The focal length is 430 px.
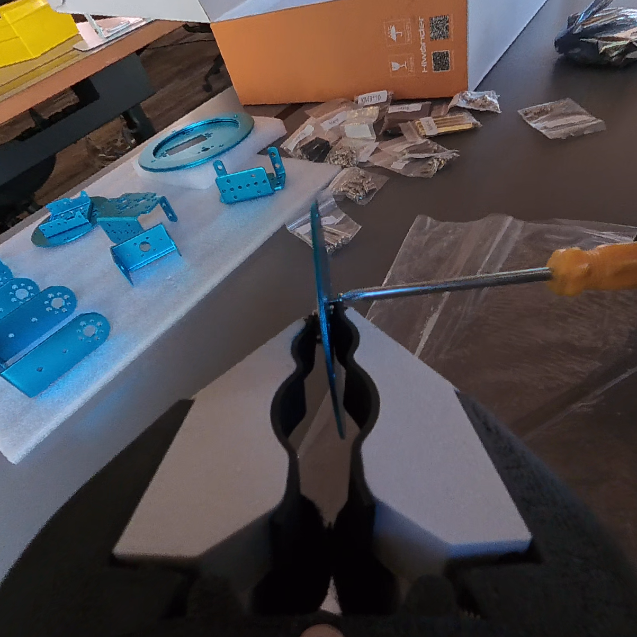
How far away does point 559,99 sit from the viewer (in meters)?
0.361

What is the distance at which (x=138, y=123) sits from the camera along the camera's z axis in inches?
53.96

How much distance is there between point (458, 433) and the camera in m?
0.083

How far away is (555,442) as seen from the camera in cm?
16.8

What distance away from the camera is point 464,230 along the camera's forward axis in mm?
276

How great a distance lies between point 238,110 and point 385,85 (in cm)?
20.0

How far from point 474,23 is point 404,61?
0.207 feet

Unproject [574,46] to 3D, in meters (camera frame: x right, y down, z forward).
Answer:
(0.221, -0.231, 0.385)

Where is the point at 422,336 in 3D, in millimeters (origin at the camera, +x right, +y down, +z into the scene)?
(55, 11, 225)

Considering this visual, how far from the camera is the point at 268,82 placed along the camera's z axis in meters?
0.513

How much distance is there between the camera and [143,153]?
17.70 inches

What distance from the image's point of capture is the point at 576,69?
390mm

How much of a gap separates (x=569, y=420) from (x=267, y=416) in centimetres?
14.5

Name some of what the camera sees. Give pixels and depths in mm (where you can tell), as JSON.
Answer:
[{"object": "white foam sheet", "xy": [53, 398], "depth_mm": 262}, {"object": "clear plastic bag", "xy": [565, 343]}, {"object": "thin blue metal disc", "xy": [324, 283], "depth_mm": 137}, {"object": "open orange-and-white box", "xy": [345, 51], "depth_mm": 436}, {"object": "ring", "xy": [197, 140]}]

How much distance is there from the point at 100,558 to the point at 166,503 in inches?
0.47
